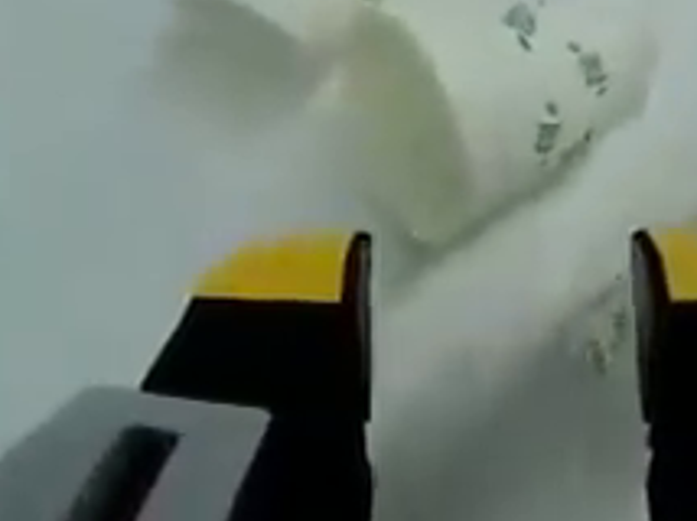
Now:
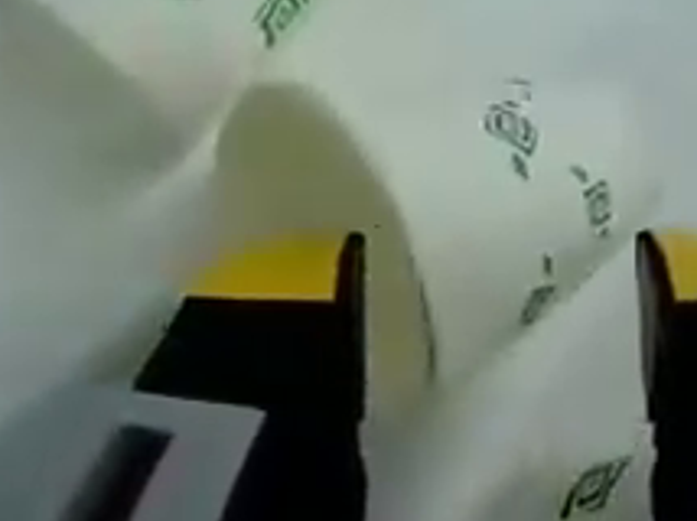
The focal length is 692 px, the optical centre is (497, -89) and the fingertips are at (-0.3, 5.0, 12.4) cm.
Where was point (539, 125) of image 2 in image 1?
[538, 16]
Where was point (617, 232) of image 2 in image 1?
[616, 97]
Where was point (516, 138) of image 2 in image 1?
[522, 25]
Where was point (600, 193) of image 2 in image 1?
[593, 59]
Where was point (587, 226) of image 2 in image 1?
[586, 87]
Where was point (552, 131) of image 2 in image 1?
[554, 22]
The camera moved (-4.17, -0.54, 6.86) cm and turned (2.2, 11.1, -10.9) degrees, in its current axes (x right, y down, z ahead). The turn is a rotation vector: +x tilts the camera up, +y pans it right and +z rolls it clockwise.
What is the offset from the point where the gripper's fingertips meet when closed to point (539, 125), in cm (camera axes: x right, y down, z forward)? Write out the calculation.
In image 1: (538, 16)
Lens distortion: small
With the camera's turn undone = (538, 16) rotated by (-2.2, -11.1, 10.9) degrees = (380, 38)
Disparity in x = 380 − 539 = -159 px
Pixels from centre = 380 − 497 = -117 px
Depth = (focal length × move right − pixels from centre × move ahead) ÷ disparity = (692 × (-4.17) − (-117) × 6.86) ÷ (-159) = (-2885.64 − (-802.62)) ÷ (-159) = -2083.02 ÷ (-159) = 13.1 cm
Right of the camera = (x − centre x) × depth ÷ focal length = (539 − 497) × 13.1 ÷ 692 = 0.8 cm
Down from the camera = (y − centre y) × depth ÷ focal length = (125 − (-89)) × 13.1 ÷ 692 = 4.1 cm
Offset = (right, down, depth) − fingertips = (0.8, 4.1, 13.1) − (-0.3, 5.0, 12.4) = (1.1, -0.9, 0.7) cm
Between the fingers? maybe
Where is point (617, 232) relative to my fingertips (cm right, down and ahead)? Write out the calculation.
In image 1: (616, 97)
Lens distortion: noticeable, but triangulation still works here
With the camera's turn undone = (616, 97) rotated by (-2.2, -11.1, 10.9) degrees = (442, 130)
Disparity in x = 442 − 617 = -175 px
Pixels from centre = 442 − 497 = -55 px
Depth = (focal length × move right − pixels from centre × move ahead) ÷ disparity = (692 × (-4.17) − (-55) × 6.86) ÷ (-175) = (-2885.64 − (-377.3)) ÷ (-175) = -2508.34 ÷ (-175) = 14.3 cm
Right of the camera ≈ 2.7 cm
Down from the camera ≈ 7.3 cm
Offset = (right, down, depth) − fingertips = (2.7, 7.3, 14.3) − (-0.3, 5.0, 12.4) = (3.0, 2.3, 1.9) cm
Between the fingers? no
